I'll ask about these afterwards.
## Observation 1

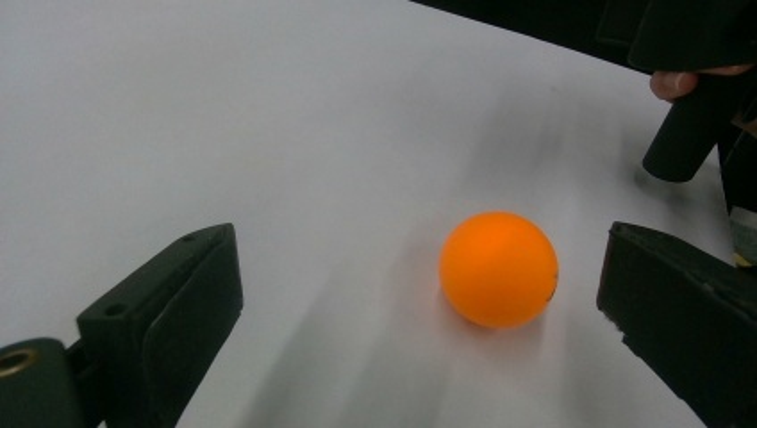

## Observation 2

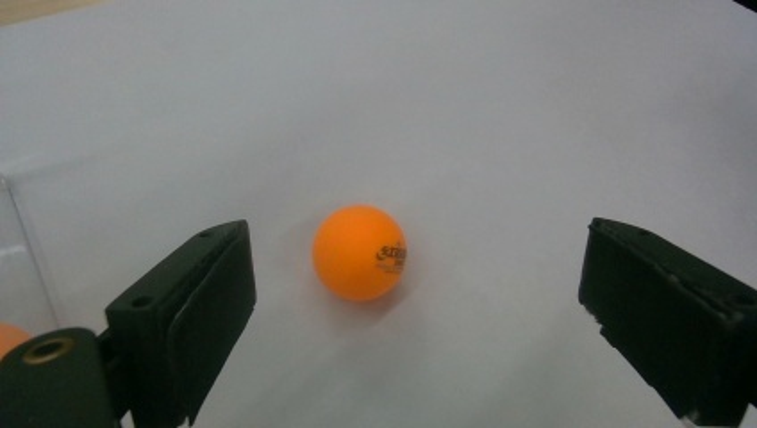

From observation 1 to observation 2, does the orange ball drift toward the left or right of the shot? left
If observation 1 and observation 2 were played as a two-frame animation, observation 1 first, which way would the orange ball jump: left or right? left
